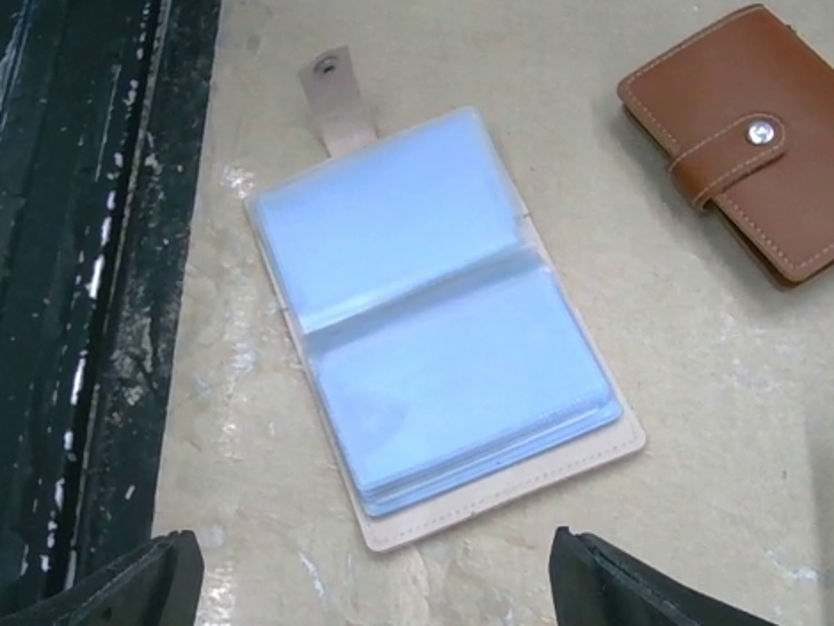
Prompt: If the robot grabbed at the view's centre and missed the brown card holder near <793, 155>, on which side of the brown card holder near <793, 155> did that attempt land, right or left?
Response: left

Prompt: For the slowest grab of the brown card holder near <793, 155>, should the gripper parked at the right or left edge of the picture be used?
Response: left

